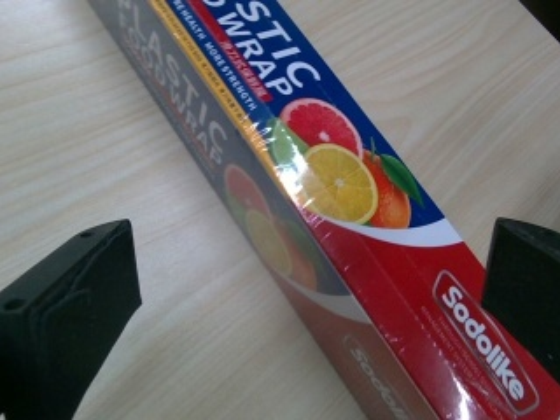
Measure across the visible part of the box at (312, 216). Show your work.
Physical span ≈ 6.8 cm
Edges: (259, 253), (397, 159)
Apparent span = √((397 - 259)² + (253 - 159)²) = 167 px
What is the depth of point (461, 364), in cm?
12.2
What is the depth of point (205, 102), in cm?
14.0
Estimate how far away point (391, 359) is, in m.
0.121
